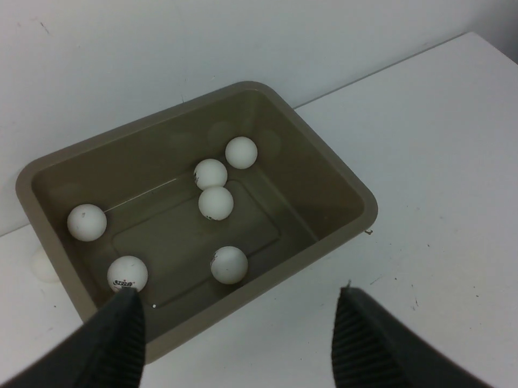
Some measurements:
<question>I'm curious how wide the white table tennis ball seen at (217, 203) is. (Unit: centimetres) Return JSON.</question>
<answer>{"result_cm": 3.9}</answer>
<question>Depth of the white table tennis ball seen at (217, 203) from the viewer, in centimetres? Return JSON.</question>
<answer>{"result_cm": 54.1}</answer>
